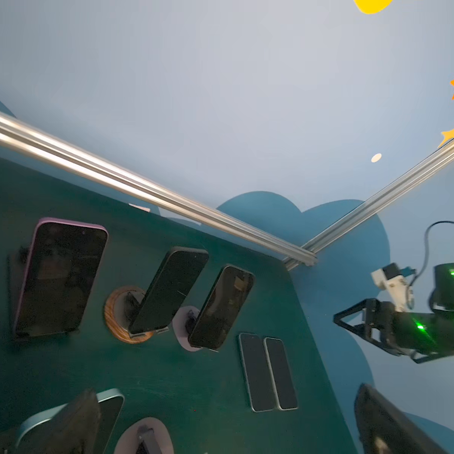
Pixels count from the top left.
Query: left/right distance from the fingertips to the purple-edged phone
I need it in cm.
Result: 18.6 centimetres to the left
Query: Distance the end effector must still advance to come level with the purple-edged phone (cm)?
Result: 18.1 centimetres
